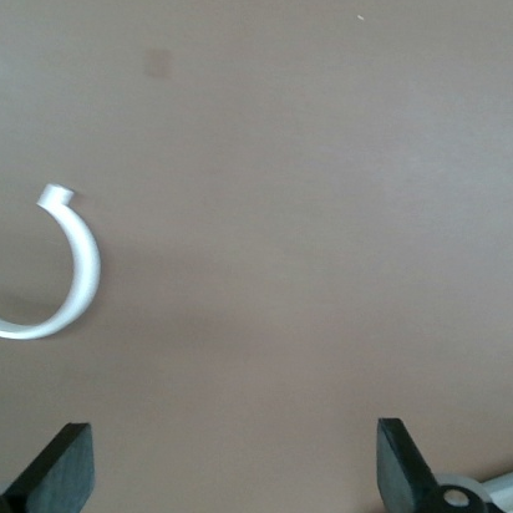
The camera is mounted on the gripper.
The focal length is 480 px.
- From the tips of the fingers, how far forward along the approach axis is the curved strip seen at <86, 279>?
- 0.361 metres
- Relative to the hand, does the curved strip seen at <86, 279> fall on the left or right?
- left
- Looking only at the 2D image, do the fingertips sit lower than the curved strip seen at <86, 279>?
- yes
